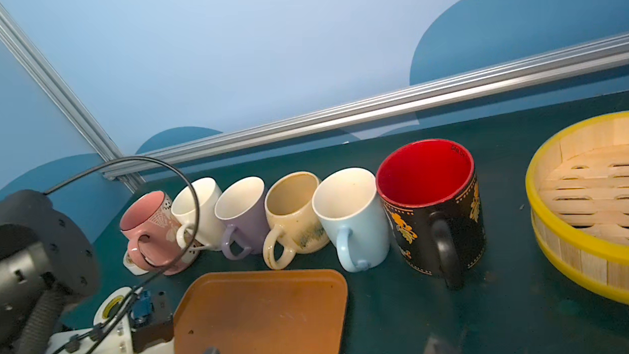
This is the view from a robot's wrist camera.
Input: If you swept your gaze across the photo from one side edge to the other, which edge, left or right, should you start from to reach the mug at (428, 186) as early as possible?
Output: right
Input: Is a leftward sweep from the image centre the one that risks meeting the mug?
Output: no
